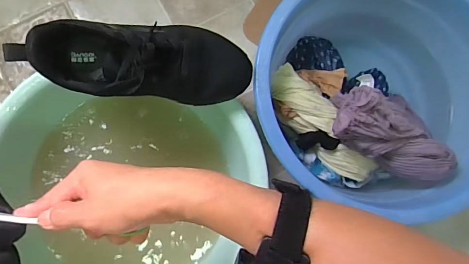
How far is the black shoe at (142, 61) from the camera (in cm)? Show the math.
Edge pixels: (3, 55), (253, 69)
True size parallel to the image plane ≈ 31.5 cm
Apparent size = √((253 − 3)² + (69 − 55)²) = 250 px
Focal length ≈ 370 px
Depth = focal length × true size / apparent size = 370 × 31.5 / 250 = 46.6 cm
